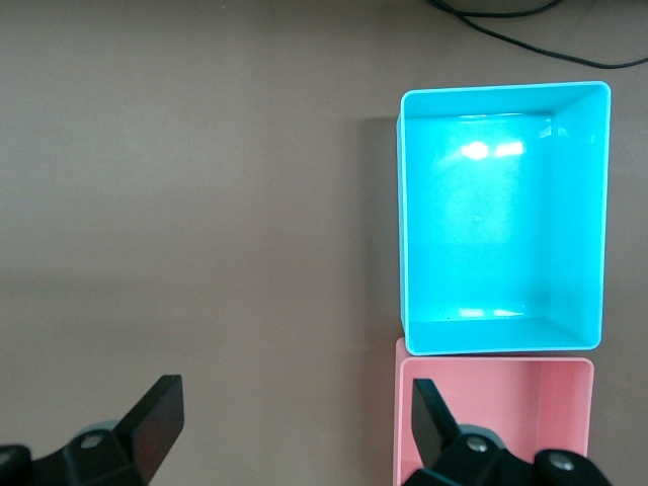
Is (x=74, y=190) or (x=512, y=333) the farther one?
(x=74, y=190)

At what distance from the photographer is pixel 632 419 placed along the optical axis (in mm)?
589

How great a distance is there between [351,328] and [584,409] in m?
0.319

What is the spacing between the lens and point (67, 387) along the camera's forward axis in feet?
2.004

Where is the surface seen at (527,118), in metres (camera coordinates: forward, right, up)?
(0.549, 0.283, 0.177)

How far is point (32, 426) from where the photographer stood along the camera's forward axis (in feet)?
2.032

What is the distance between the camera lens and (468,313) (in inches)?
22.86

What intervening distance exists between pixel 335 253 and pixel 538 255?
29.5cm

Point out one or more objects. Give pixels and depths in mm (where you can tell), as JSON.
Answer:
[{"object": "pink bin", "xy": [507, 404], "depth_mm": 590}, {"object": "blue bin", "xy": [405, 223]}]

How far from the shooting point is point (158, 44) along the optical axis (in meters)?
0.551

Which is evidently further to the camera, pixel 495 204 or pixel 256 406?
pixel 256 406

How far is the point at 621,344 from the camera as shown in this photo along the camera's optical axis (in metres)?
0.577

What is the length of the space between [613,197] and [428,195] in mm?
263

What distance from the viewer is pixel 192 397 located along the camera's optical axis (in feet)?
1.990

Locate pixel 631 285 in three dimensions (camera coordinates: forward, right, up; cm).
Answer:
(56.7, 44.6, -5.9)

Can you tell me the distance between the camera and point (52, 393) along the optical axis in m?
0.612

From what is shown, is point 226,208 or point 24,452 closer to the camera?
point 24,452

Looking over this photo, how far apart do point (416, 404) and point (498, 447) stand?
37mm
